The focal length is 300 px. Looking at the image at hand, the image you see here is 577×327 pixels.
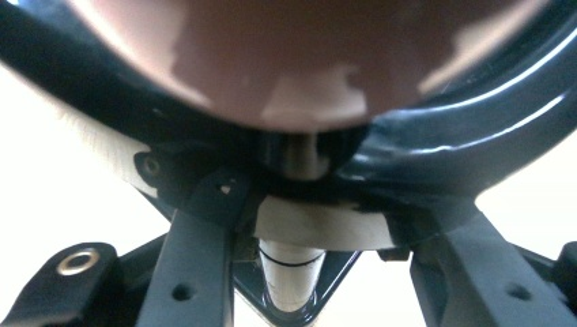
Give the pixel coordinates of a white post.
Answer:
(293,272)

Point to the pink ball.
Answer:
[293, 56]

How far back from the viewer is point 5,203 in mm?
159

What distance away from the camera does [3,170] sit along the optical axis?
6.71 inches
